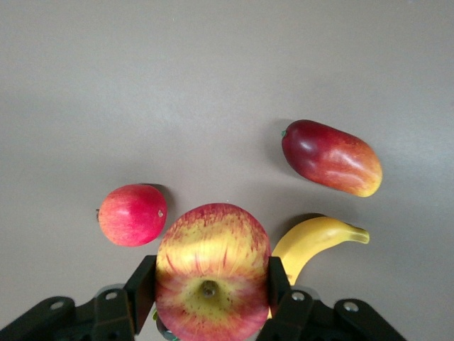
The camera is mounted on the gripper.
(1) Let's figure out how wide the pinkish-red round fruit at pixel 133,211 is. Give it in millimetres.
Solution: 77mm
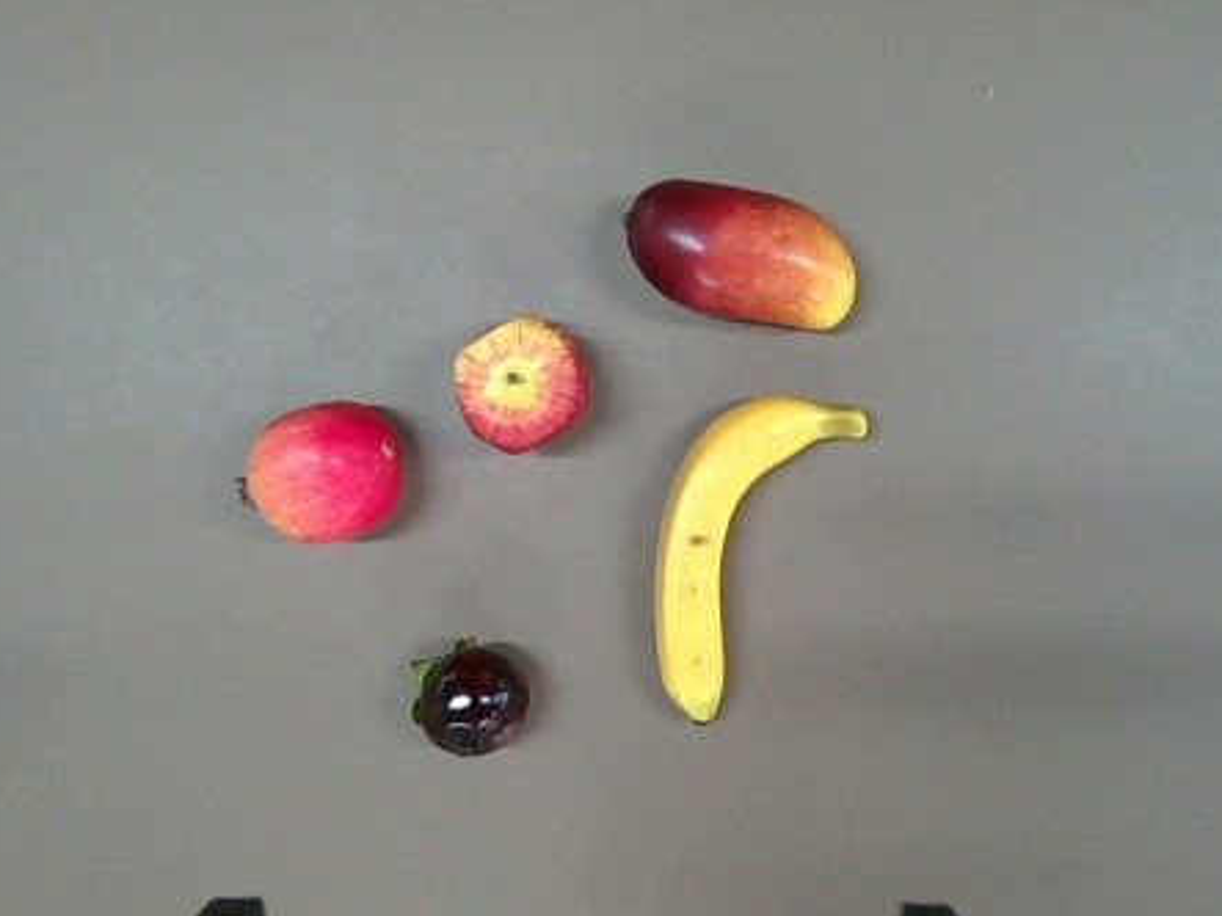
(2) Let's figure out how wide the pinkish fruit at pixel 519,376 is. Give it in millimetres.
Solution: 65mm
